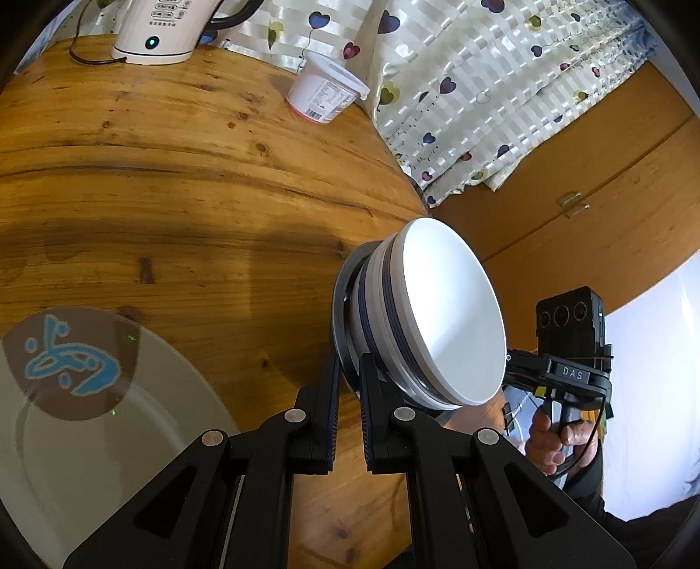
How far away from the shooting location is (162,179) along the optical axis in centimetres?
15.9

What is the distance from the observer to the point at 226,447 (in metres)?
0.062

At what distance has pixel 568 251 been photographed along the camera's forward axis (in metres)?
0.709

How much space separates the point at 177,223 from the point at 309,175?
16.7 centimetres

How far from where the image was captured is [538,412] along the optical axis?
0.192 m

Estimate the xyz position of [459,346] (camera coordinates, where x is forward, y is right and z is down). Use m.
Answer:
(0.129, 0.057, 0.028)

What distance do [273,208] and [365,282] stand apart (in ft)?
0.443

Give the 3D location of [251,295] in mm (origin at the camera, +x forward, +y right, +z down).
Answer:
(176, -66, 2)

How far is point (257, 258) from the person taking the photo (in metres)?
0.192

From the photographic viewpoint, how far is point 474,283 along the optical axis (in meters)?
0.165

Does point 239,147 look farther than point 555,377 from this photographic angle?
Yes

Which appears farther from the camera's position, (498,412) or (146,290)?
(498,412)

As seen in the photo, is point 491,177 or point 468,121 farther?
point 491,177

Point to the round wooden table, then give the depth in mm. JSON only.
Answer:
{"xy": [175, 184], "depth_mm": 166}

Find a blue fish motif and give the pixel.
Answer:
(73, 358)

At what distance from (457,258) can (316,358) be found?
118 millimetres

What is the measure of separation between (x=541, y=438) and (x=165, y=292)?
0.331 metres

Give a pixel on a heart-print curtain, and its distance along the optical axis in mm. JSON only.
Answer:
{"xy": [481, 88], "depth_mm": 603}

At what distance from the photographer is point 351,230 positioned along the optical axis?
0.931 ft

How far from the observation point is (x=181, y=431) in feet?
0.297
